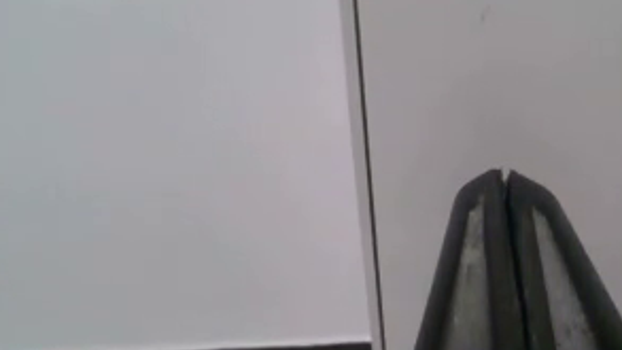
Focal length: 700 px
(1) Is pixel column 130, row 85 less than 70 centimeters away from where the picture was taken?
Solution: No
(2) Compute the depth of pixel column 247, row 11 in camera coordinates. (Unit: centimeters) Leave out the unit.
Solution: 75.9
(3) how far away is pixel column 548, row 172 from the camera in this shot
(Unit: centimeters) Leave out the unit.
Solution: 51.4
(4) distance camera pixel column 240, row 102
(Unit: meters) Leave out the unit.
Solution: 0.825
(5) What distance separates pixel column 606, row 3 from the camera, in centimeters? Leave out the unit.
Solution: 43.6
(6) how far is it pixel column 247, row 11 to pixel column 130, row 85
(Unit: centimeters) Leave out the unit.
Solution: 16.2
